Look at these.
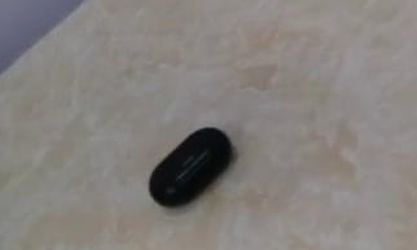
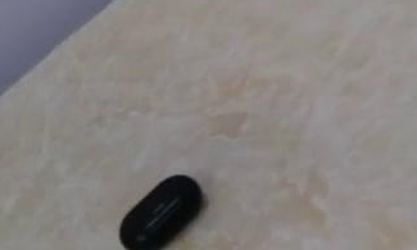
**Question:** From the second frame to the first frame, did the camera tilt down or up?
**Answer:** Down

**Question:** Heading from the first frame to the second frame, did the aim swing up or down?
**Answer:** Up

